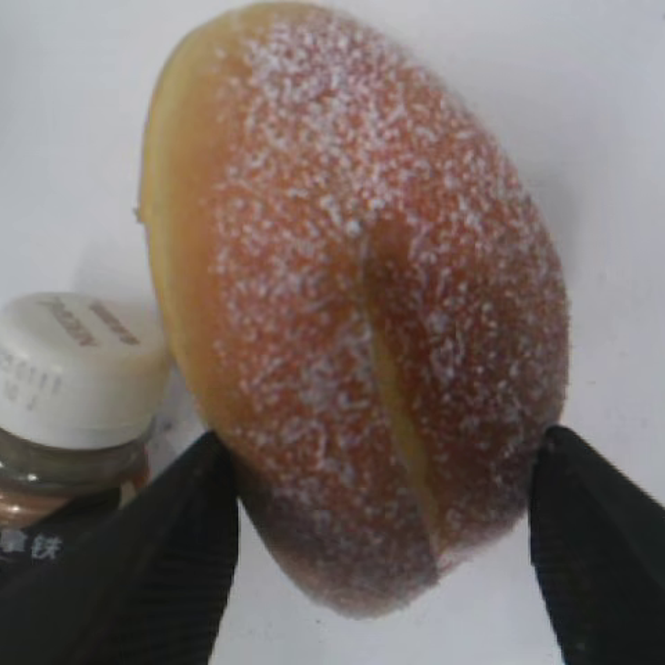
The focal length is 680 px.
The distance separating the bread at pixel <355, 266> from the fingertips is 4.2 cm.
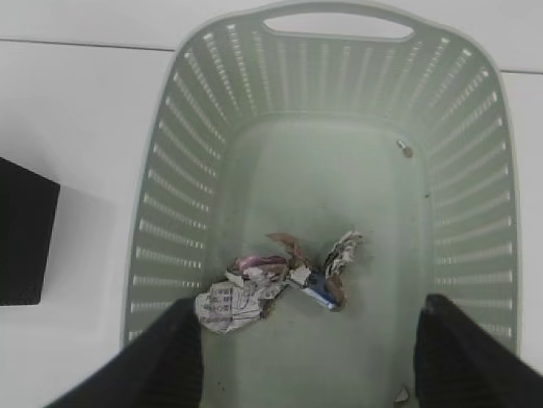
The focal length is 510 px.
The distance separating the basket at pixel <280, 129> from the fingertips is 20.3 cm.
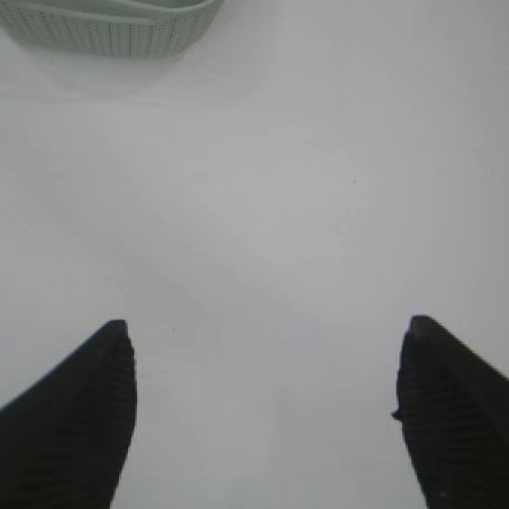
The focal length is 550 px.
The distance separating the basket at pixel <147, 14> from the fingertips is 20.4 cm.
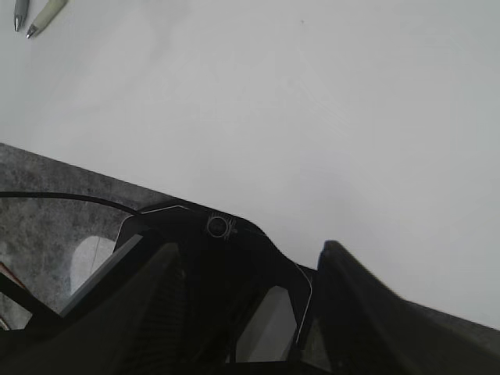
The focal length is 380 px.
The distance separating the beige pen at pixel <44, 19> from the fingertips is 39.8 cm.
